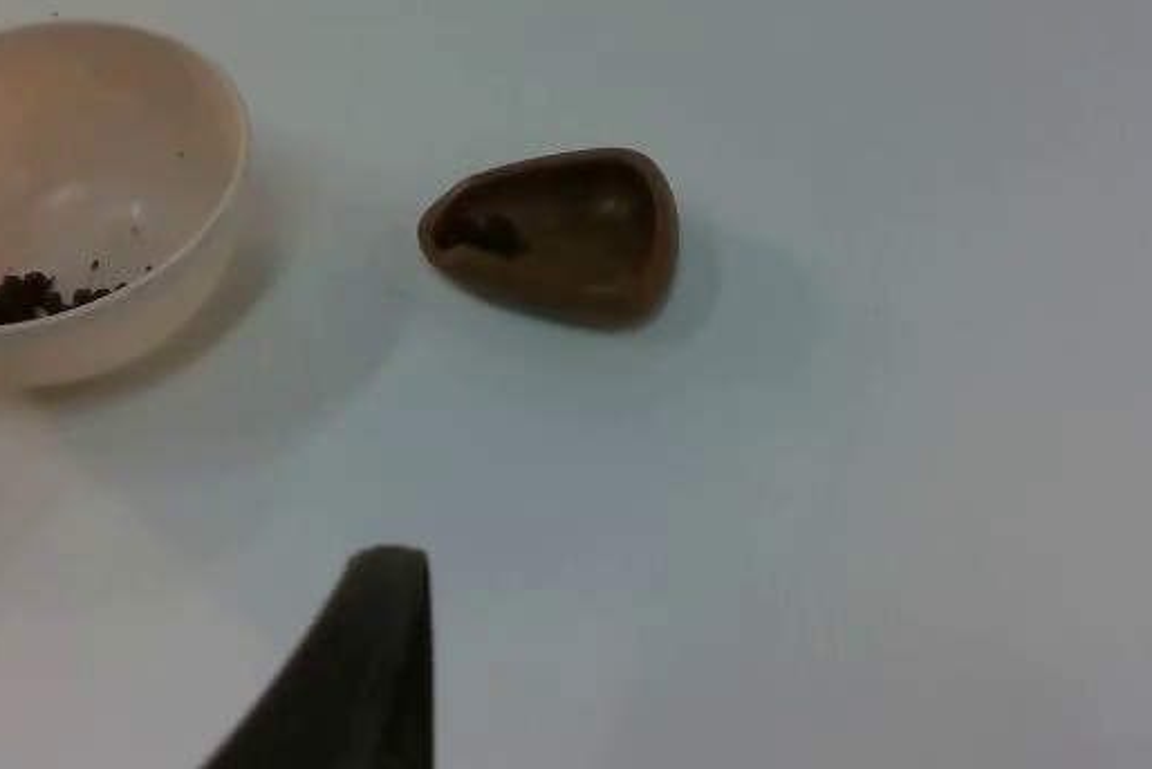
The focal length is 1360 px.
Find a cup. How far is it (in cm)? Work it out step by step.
Position in the image: (556, 234)
Endpoints: (417, 238), (677, 238)
Apparent size = 677 - 417 = 260 px
Physical size ≈ 9.3 cm
Distance = focal length * physical size / apparent size = 1360 * 9.3 / 260 = 48.6 cm
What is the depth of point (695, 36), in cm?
59.0
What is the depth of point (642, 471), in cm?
44.7
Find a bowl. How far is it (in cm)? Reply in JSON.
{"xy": [30, 198], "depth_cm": 52.5}
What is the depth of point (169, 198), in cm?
52.3
